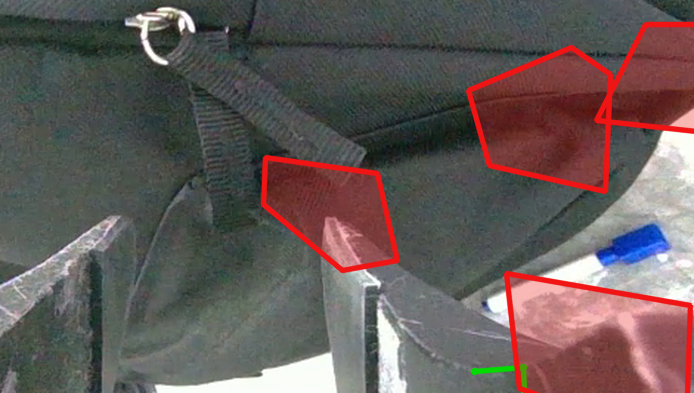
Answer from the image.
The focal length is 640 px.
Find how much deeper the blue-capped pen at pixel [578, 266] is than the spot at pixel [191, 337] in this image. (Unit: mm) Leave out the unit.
133
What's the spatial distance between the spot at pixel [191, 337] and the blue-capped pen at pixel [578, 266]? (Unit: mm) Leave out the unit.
227
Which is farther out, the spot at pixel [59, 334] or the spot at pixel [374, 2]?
spot at pixel [374, 2]
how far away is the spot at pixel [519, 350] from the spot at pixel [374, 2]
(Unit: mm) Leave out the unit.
112
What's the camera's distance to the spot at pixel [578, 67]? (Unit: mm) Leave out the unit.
187
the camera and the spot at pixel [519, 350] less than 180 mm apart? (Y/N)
Y
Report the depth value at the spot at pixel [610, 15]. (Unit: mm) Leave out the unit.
191
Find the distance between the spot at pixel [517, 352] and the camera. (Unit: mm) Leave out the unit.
74
